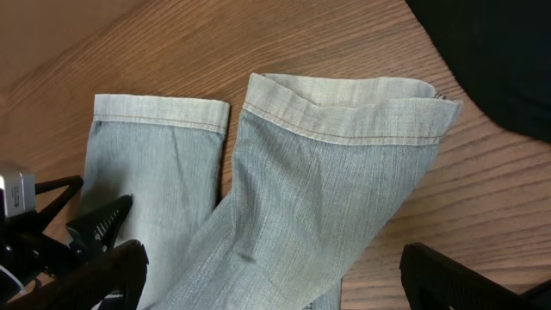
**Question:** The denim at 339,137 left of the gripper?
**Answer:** No.

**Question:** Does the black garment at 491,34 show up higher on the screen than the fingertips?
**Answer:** Yes.

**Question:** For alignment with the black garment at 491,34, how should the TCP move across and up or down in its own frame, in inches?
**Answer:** You'd move 6.6 in right and 2.6 in up.

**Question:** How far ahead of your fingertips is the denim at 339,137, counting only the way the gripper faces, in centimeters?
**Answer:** It's 16.2 cm.

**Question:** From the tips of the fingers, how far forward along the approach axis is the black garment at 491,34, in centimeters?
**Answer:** About 16.3 cm.

